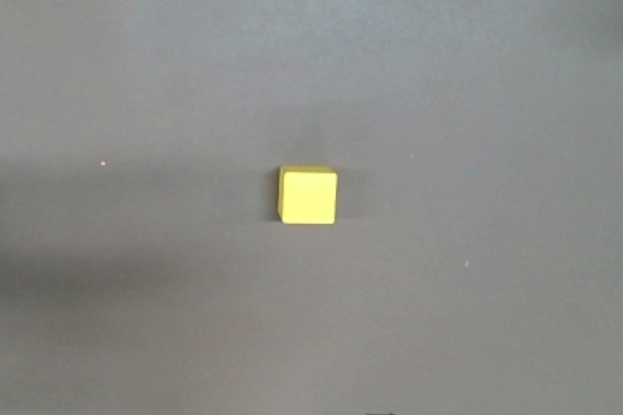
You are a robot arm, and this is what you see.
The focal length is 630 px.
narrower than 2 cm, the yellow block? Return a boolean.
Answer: False
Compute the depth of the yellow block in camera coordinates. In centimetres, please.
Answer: The distance from the camera to the yellow block is 59 cm.
